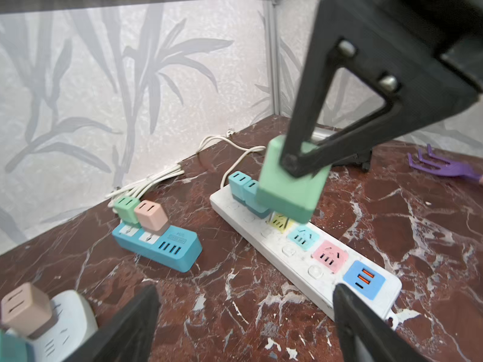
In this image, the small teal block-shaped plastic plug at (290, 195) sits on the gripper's right.
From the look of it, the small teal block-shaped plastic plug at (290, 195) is 13.4 cm from the camera.
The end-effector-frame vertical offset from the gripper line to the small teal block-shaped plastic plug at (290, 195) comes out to 1.9 cm up.
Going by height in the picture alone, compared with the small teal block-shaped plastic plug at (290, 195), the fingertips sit lower.
